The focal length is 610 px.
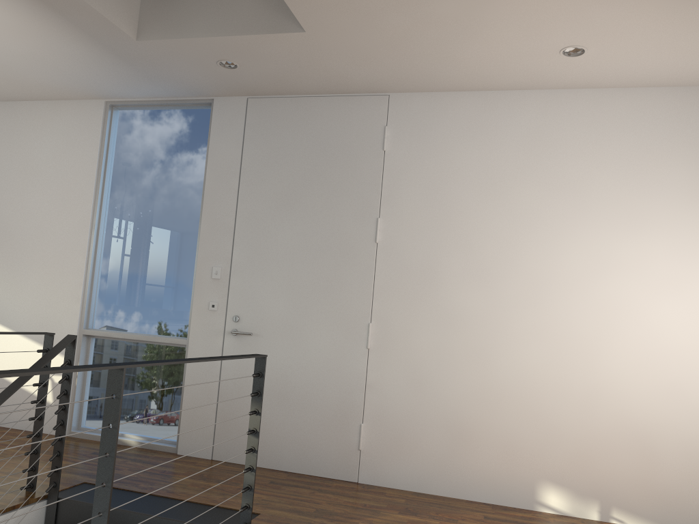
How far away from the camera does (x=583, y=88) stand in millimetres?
3188

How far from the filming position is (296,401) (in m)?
3.44

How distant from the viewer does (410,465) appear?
325 centimetres

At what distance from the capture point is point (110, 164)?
4014 millimetres

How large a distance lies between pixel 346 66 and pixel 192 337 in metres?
1.81

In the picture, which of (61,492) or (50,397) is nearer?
(61,492)

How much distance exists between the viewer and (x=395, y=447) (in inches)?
129

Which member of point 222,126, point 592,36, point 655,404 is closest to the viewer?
point 592,36

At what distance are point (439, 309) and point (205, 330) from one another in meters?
1.41

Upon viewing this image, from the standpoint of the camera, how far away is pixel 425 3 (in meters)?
2.49

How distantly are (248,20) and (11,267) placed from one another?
2427mm

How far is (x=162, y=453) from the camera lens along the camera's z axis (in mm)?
3608

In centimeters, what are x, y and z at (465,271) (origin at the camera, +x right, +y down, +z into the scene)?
(63, -4, 327)

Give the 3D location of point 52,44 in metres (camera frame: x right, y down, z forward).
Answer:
(-1.57, -1.23, 3.20)

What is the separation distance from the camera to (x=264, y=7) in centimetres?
289

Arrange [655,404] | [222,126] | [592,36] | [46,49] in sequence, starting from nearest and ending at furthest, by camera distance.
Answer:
[592,36] < [655,404] < [46,49] < [222,126]

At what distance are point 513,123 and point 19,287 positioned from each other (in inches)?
130

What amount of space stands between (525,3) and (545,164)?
0.99m

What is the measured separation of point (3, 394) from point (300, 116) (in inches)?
85.0

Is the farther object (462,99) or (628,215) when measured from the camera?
(462,99)

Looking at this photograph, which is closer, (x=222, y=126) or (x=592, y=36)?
(x=592, y=36)

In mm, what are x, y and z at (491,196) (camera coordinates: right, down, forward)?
(765, -441, 3268)

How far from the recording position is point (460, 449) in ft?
10.5
